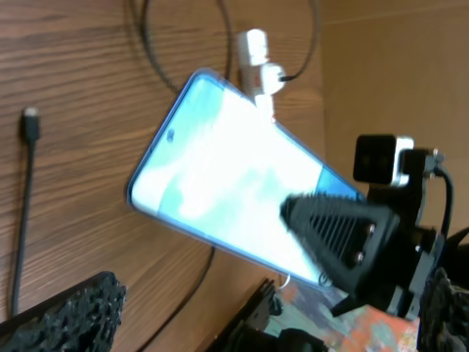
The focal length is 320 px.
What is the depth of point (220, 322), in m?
0.54
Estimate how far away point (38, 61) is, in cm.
27.6
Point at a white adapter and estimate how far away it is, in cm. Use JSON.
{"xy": [263, 73], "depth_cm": 51.6}
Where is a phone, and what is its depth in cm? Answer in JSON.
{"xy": [222, 167], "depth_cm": 17.3}
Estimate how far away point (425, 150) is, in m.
0.24
